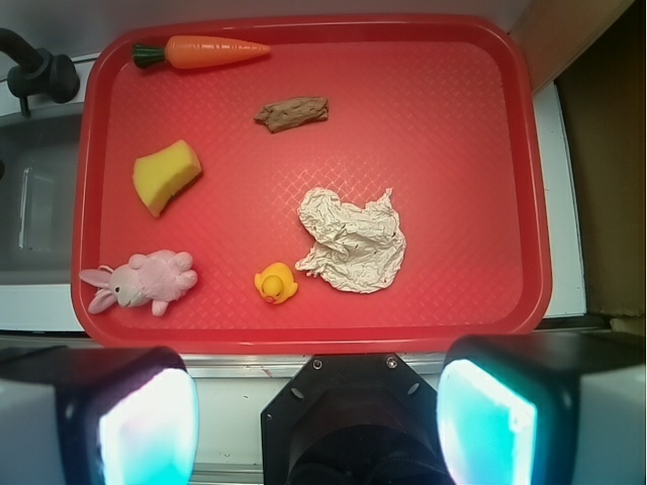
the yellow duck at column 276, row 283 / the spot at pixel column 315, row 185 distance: 92mm
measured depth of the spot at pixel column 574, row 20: 226mm
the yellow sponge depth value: 270mm
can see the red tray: yes
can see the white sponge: no
